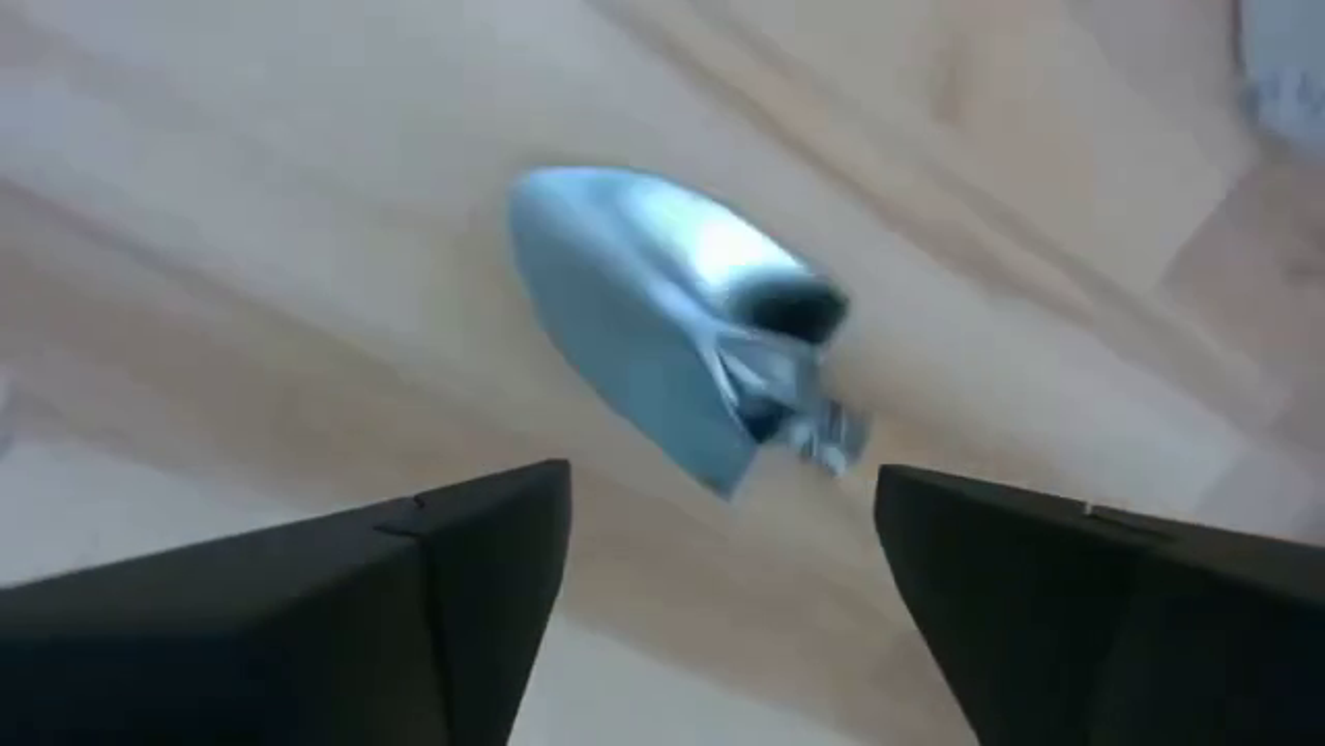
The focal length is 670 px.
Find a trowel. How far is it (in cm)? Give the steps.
Pixel: (663, 320)
Opposite edges: (524, 174), (853, 458)
Span in the image = sqrt((853 - 524)**2 + (458 - 174)**2) = 435 px
Real span ~ 9.0 cm
Distance = focal length * real span / span in the image = 670 * 9.0 / 435 = 13.9 cm
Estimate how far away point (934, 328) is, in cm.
13.8
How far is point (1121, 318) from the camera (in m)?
0.142
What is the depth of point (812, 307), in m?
0.133
